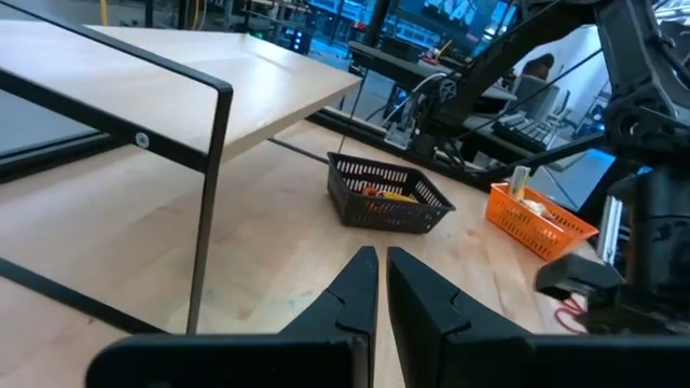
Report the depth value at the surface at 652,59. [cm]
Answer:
Roughly 33.8 cm from the viewpoint.
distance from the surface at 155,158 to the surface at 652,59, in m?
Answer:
Close to 0.548 m.
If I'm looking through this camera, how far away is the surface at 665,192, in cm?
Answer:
The camera is 28.1 cm from the surface at 665,192.
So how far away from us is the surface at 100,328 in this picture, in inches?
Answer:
Around 9.0 in.
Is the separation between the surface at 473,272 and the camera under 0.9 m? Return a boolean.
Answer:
true
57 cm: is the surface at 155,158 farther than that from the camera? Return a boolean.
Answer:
false
